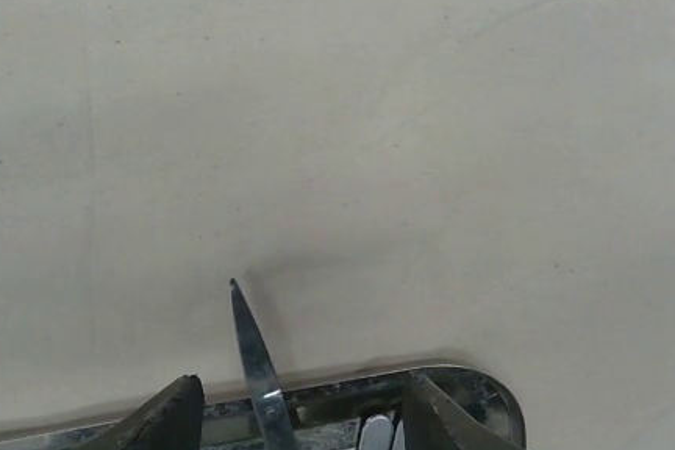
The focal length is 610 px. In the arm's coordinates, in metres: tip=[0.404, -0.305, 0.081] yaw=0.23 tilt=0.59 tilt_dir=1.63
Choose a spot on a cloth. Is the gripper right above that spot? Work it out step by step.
Cloth: pixel (374, 108)
Going straight down, the gripper lands at: (289, 310)
Error right in the picture ≈ 0.028 m
Error up in the picture ≈ 0.066 m
Picture right, in the arm's axes = (cos(yaw), sin(yaw)) = (cos(0.23), sin(0.23)) = (0.974, 0.228)
Picture up, in the arm's axes = (-sin(yaw), cos(yaw)) = (-0.228, 0.974)
Move = error right × picture right + error up × picture up = 0.028 × (0.974, 0.228) + 0.066 × (-0.228, 0.974) = (0.012, 0.071) m
Target = tip + move = (0.404, -0.305) + (0.012, 0.071) = (0.416, -0.234) m
Distance to move = √(0.012² + 0.071²) = 0.072 m
Lined up (within 0.02 m)? 0.072 ≥ 0.02, so no
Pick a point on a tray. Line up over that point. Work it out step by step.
Tray: pixel (491, 392)
Going straight down, the gripper lands at: (289, 310)
Error right in the picture ≈ 0.073 m
Error up in the picture ≈ -0.032 m
Picture right, in the arm's axes = (cos(yaw), sin(yaw)) = (cos(0.23), sin(0.23)) = (0.974, 0.228)
Picture up, in the arm's axes = (-sin(yaw), cos(yaw)) = (-0.228, 0.974)
Move = error right × picture right + error up × picture up = 0.073 × (0.974, 0.228) + (-0.032) × (-0.228, 0.974) = (0.078, -0.015) m
Target = tip + move = (0.404, -0.305) + (0.078, -0.015) = (0.482, -0.320) m
Distance to move = √(0.078² + (-0.015)²) = 0.079 m
Lined up before moving (within 0.02 m)? 0.079 ≥ 0.02, so no
